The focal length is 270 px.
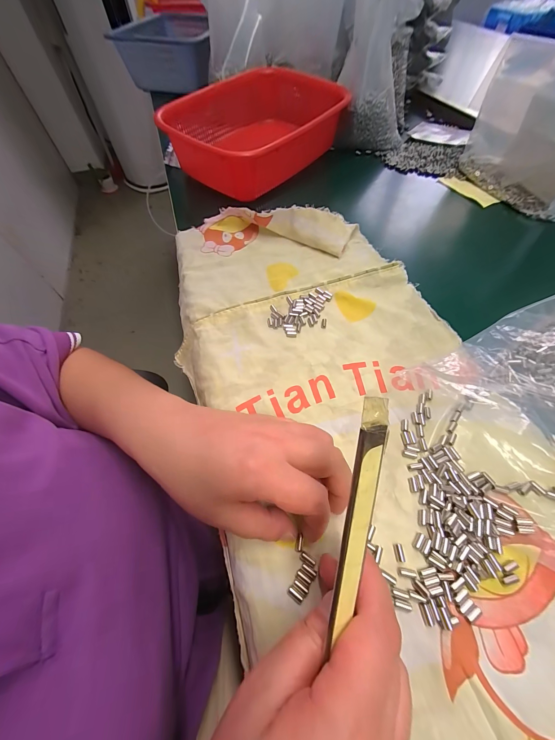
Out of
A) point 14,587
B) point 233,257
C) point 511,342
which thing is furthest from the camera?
point 233,257

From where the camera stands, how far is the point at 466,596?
0.548 feet

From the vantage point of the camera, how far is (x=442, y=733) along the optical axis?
14.1cm

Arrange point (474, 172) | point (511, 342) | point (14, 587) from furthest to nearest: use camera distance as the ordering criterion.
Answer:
point (474, 172), point (511, 342), point (14, 587)

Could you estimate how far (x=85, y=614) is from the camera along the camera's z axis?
0.16m

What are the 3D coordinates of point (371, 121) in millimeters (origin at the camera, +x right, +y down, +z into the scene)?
(157, -416, 451)

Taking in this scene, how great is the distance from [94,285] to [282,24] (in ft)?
5.46

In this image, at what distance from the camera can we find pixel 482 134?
1.370ft

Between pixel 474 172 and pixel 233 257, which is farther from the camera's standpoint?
pixel 474 172

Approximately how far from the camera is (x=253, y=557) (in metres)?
0.18

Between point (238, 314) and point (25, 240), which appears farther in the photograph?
point (25, 240)

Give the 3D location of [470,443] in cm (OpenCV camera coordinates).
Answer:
(15.6, 6.0, 21.8)

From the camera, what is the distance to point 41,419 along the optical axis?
0.658 ft

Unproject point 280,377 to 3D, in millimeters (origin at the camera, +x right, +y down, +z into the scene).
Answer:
(3, 7, 255)

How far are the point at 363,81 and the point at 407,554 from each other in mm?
603

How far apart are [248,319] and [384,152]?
1.500ft

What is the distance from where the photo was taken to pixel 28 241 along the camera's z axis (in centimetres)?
128.2

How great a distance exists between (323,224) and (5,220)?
1.61m

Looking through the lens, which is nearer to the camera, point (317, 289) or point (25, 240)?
point (317, 289)

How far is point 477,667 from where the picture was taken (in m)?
0.15

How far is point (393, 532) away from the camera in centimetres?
18.8

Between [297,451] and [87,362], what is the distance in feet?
0.72

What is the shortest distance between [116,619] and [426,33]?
3.415 feet
